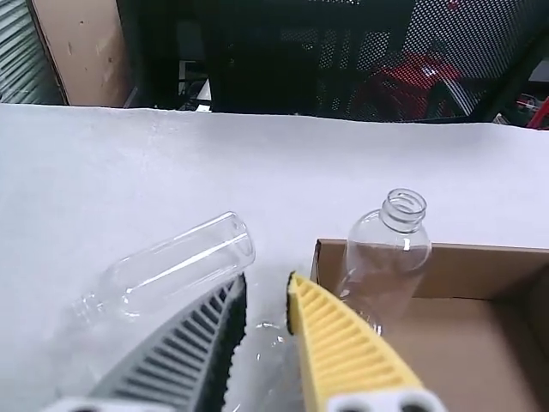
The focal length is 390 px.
The z-distance from the camera to pixel x=530, y=182 is 38.6 centimetres.
The distance between the lens and pixel x=341, y=177 is 37.0 centimetres.
Between pixel x=181, y=329 and pixel x=530, y=282, the nearer to the camera turns out to be pixel x=181, y=329.
Pixel x=102, y=247 has a depth from the camera of 28.6 centimetres.
Pixel x=44, y=320 has a depth from the camera of 24.1 centimetres.
Relative to the camera, pixel x=379, y=232 sits at a depth of 18.3 centimetres.
Taking depth into account, pixel x=530, y=182 and pixel x=379, y=232 are 29.0 centimetres apart.
